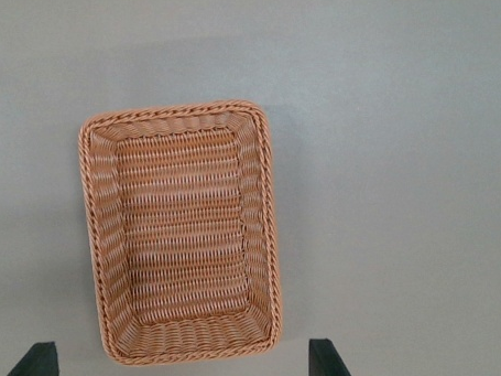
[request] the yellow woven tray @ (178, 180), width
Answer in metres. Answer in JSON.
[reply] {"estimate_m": 0.241}
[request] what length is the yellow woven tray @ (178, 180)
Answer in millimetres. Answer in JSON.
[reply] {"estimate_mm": 339}
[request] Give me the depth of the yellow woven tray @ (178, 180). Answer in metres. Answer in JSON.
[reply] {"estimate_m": 0.604}
